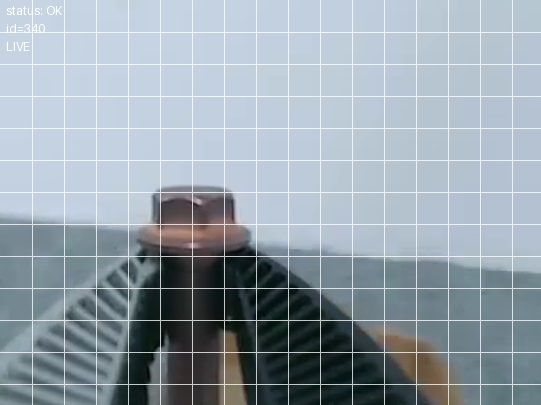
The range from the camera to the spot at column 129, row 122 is 520 millimeters.
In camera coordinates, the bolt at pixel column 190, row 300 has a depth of 118 millimeters.
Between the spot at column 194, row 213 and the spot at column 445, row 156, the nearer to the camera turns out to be the spot at column 194, row 213.
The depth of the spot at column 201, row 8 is 480 millimeters.
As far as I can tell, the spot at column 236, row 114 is 533 millimeters from the camera.
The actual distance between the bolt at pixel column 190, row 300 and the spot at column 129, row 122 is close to 424 millimeters.
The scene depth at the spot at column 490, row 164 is 593 millimeters.
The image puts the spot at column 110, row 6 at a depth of 466 millimeters.
